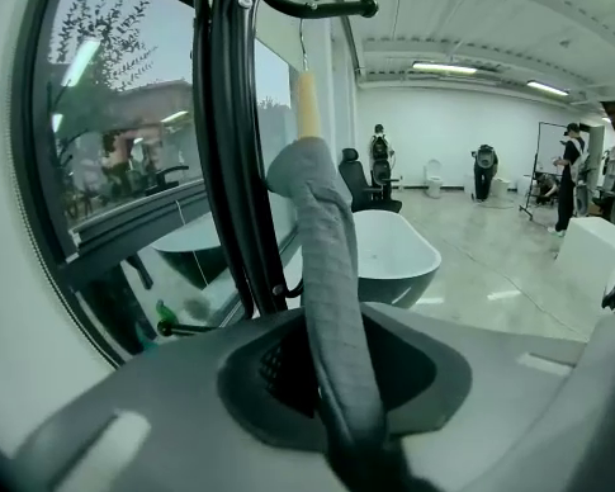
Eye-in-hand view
Question: The point at [482, 159] or the point at [393, 52]: which one is nearer the camera?
Answer: The point at [393, 52].

Question: how about the point at [446, 240], is it farther than 9 ft from the camera
Answer: Nope.

Question: distance camera the point at [446, 298]
I need it in feet.
Answer: 4.3 ft.

Question: Measured from the camera, is the point at [500, 213] farther than the point at [452, 128]?
Answer: Nope.

